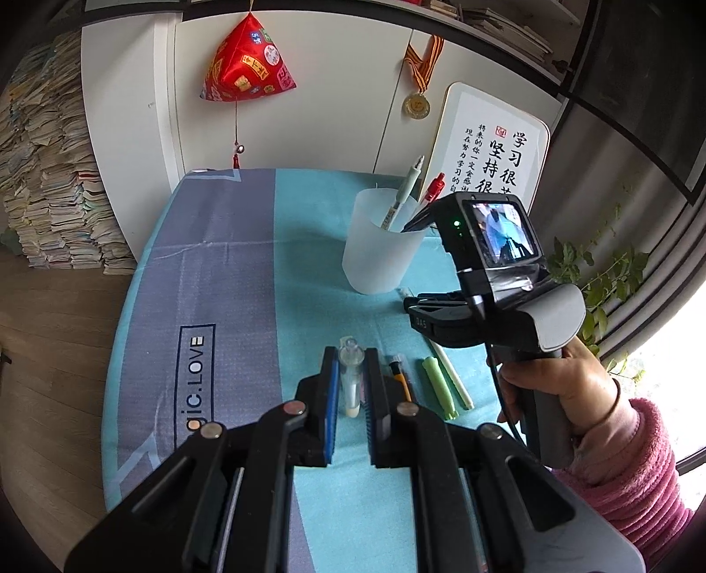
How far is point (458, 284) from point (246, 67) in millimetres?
485

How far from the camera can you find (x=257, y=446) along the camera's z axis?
6.0 centimetres

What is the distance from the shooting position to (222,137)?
528 millimetres

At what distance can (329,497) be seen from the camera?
0.17m

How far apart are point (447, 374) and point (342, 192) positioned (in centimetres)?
31.1

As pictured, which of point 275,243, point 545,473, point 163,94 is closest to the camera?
point 545,473

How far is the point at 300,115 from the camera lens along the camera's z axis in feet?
1.73

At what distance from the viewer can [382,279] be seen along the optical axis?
28.1cm

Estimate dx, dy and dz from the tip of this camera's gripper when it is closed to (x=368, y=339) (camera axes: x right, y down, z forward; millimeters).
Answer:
(14, 17, 136)

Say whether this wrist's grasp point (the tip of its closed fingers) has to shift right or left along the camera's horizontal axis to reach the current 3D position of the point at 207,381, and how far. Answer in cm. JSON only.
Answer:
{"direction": "left", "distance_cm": 13.1}

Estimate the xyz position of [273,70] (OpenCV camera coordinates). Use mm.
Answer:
(-153, -408, 368)

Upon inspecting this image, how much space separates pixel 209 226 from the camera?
0.32m

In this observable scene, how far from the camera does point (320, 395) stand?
8.6 cm

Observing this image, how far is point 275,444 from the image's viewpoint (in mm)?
62

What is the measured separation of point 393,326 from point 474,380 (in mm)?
107

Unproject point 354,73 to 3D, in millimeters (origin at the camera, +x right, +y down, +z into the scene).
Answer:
(0, -474, 459)

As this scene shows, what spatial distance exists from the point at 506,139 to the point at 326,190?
303mm

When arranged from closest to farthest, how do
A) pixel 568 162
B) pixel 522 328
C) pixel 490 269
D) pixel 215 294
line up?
pixel 522 328 < pixel 490 269 < pixel 215 294 < pixel 568 162

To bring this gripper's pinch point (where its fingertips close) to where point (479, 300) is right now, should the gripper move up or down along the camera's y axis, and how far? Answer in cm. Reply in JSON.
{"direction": "up", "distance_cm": 2.7}

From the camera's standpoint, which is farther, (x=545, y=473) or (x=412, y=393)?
(x=412, y=393)

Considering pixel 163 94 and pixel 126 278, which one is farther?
pixel 126 278

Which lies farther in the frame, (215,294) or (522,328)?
(215,294)

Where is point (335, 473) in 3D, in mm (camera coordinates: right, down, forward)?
(-16, 150, 181)

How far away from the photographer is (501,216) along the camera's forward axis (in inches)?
6.50

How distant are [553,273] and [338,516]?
64.3cm

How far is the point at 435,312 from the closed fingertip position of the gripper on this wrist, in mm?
86

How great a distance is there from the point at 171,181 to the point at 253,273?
1.657 ft
